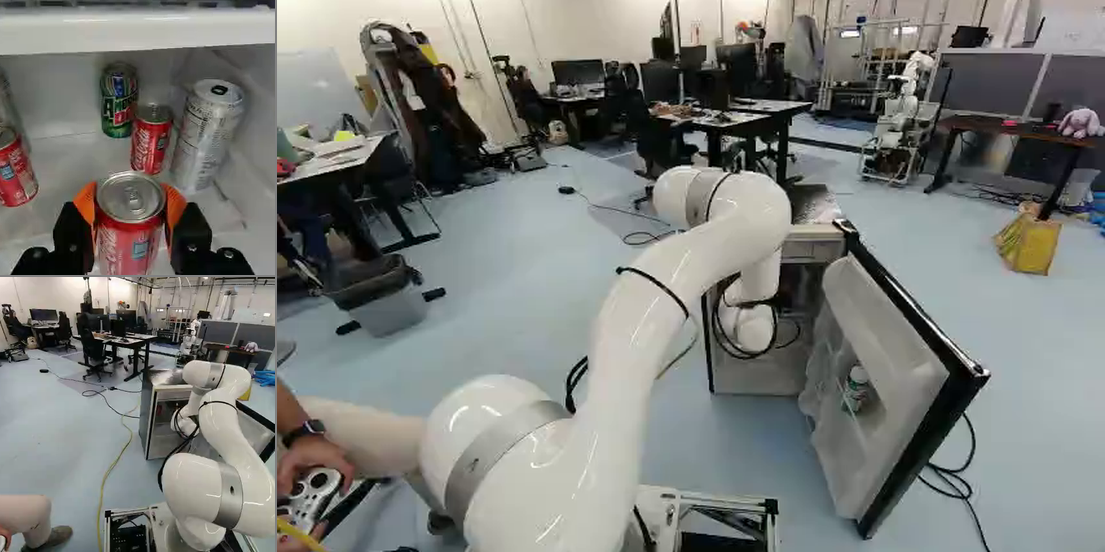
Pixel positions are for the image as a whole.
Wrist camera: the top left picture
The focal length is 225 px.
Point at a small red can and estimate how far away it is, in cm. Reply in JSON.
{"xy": [151, 141], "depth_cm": 31.4}
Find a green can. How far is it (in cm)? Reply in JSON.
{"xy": [120, 102], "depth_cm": 36.7}
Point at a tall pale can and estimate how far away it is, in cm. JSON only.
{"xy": [206, 137], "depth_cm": 25.8}
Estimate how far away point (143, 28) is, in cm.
11.1
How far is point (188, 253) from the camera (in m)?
0.122
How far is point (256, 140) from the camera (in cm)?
25.7
